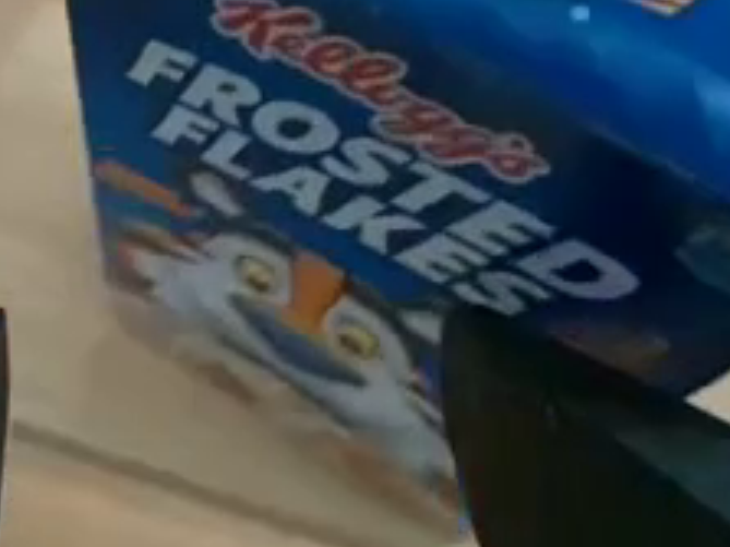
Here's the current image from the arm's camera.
Point column 607, row 286 and point column 18, row 339: which one is nearer to the camera?
Point column 607, row 286
Compare point column 217, row 371 with point column 194, row 286: which one is closer to the camera?
Point column 194, row 286
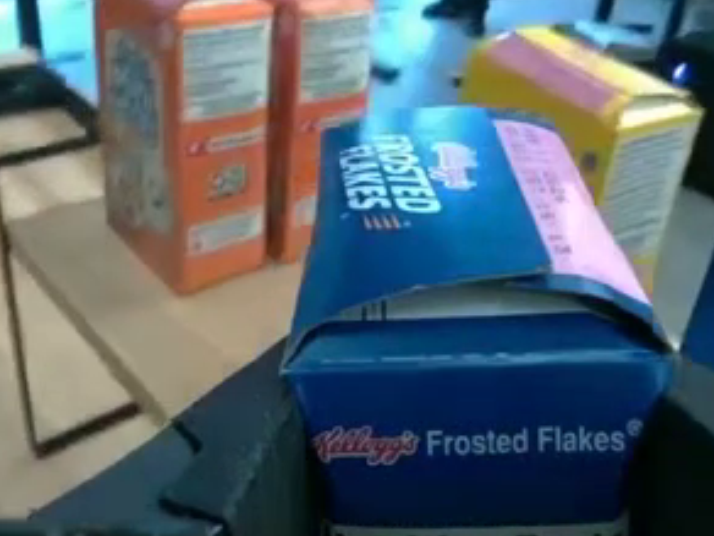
Point column 671, row 59 and point column 683, row 140: which one is nearer to the camera?
Point column 683, row 140
Compare point column 568, row 172 with point column 91, row 270: which one is closer to the camera?
Point column 568, row 172
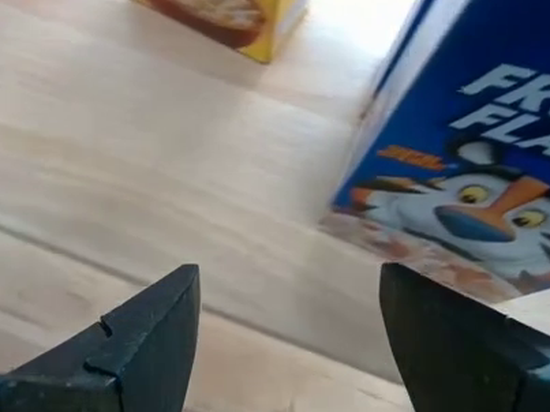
Point column 240, row 78 and point column 423, row 243: which one is nearer to the camera?
Point column 423, row 243
Compare point column 45, row 15 with point column 68, row 326: which one is closer to the camera?
Point column 45, row 15
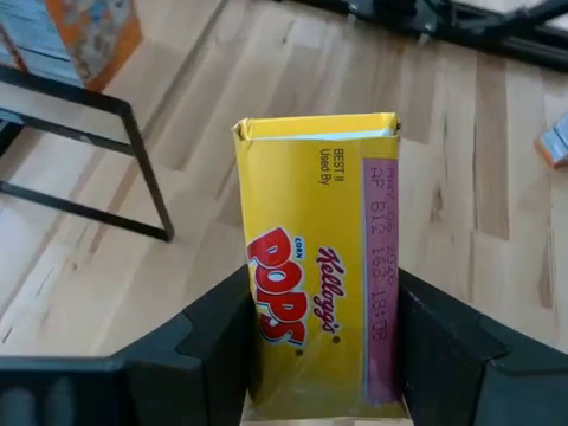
Point column 385, row 212 and point column 404, row 78: which one is nearer to the camera?
Point column 385, row 212
Compare point column 524, row 113 with point column 253, row 404: which one is closer to the camera?
Point column 253, row 404
